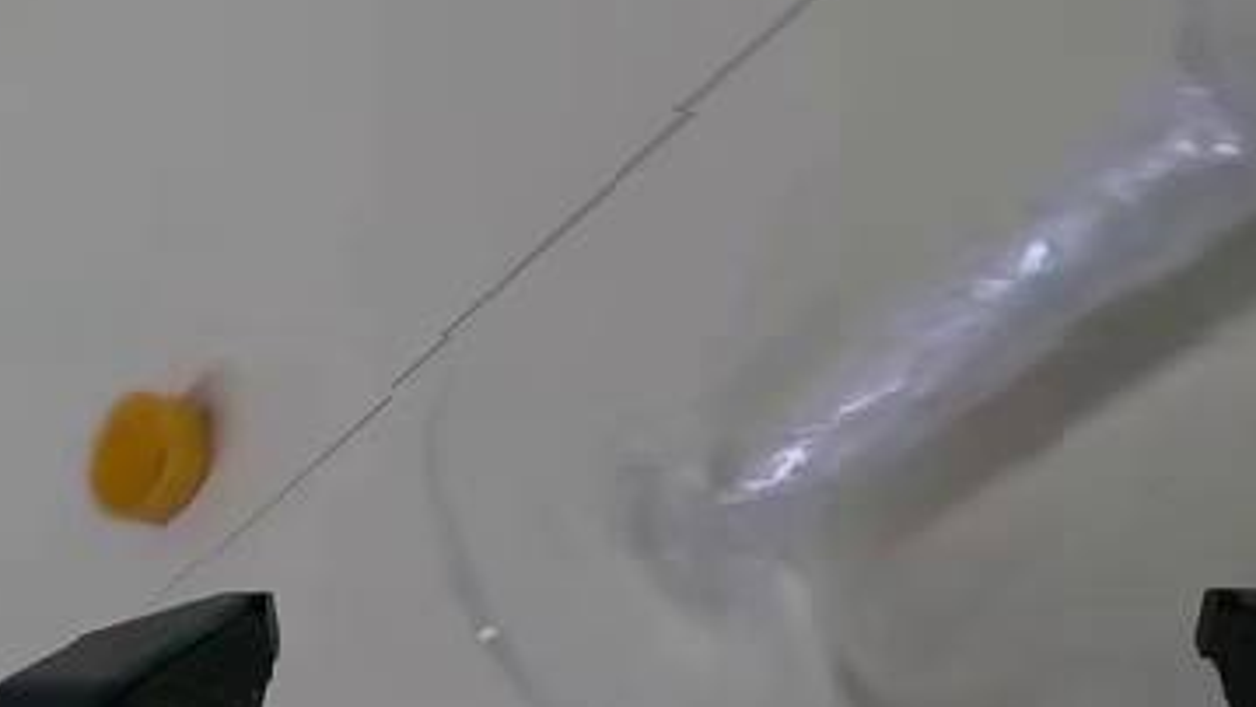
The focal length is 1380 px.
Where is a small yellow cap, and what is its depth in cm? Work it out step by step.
Pixel: (152, 449)
Edge pixels: (141, 518), (161, 397)
Apparent span = sqrt((161 - 141)**2 + (518 - 397)**2) = 123 px
Physical span ~ 2.8 cm
Depth = focal length * physical span / apparent span = 1380 * 2.8 / 123 = 31.4 cm
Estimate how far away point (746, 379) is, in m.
0.21
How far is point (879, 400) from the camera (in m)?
0.19
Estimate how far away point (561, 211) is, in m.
0.25
